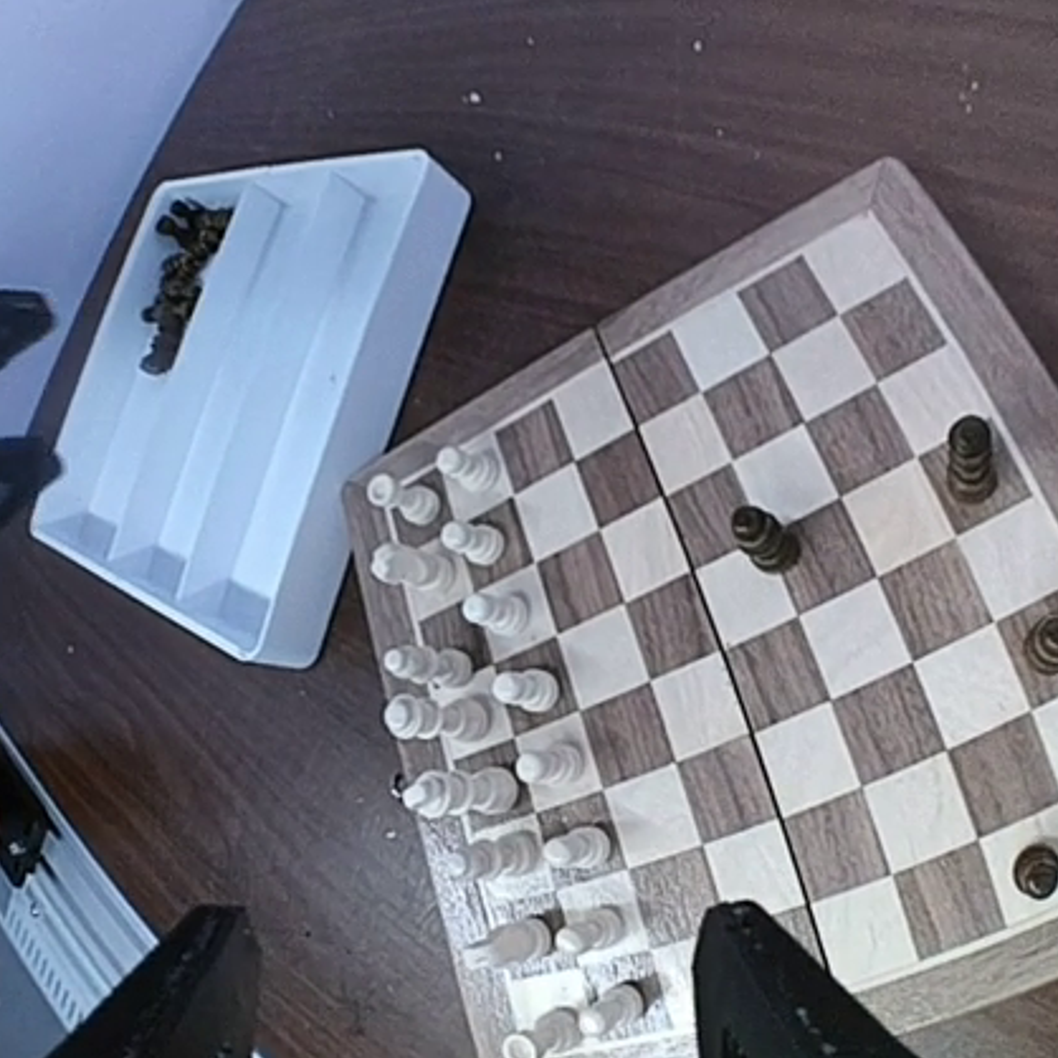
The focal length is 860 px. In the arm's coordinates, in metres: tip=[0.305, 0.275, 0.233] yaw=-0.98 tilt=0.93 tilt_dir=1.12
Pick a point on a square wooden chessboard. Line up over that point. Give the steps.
Square wooden chessboard: pixel (833, 742)
Spot straight below the gripper: (821, 836)
Error right in the picture ~ 0.007 m
Error up in the picture ~ 0.030 m
Picture right, in the arm's axes = (cos(yaw), sin(yaw)) = (cos(-0.98), sin(-0.98)) = (0.557, -0.830)
Picture up, in the arm's axes = (-sin(yaw), cos(yaw)) = (0.830, 0.557)
Move = error right * picture right + error up * picture up = 0.007 * (0.557, -0.830) + 0.030 * (0.830, 0.557) = (0.029, 0.011) m
Goal = tip + move = (0.305, 0.275) + (0.029, 0.011) = (0.334, 0.286) m
Distance to move = sqrt(0.029**2 + 0.011**2) = 0.031 m
Already lined up (within 0.02 m)? 0.031 >= 0.02, so no
